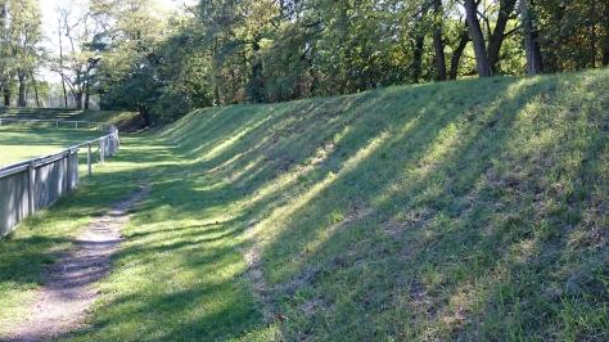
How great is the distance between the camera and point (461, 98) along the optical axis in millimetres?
10772

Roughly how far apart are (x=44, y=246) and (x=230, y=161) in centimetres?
1079

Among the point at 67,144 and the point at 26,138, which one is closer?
the point at 67,144

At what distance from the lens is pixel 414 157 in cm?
891

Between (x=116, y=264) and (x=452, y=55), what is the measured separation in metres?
22.2

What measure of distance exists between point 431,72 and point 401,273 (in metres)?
24.0

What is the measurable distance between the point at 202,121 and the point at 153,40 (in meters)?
28.3

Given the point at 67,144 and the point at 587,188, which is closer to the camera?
the point at 587,188

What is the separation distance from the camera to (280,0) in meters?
40.1

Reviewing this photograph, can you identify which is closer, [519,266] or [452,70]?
[519,266]

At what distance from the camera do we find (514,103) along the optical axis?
8.56m

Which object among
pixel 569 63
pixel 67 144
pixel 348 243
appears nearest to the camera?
pixel 348 243

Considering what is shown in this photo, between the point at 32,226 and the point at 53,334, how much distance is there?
526cm

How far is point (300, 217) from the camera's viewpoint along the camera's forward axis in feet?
30.5

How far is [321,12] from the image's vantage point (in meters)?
23.7

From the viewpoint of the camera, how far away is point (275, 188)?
1263cm

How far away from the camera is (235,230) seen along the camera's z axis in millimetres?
10204

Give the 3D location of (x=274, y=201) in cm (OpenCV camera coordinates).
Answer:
(-62, 62, 1149)

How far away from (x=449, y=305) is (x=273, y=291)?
106 inches

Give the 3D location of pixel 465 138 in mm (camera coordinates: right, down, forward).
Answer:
(2476, -503, 8401)

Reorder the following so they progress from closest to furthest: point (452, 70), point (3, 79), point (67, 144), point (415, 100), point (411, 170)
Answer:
point (411, 170)
point (415, 100)
point (452, 70)
point (67, 144)
point (3, 79)

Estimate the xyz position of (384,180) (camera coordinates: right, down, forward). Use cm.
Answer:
(128, 15, 876)

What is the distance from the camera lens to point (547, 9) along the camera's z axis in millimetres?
16526
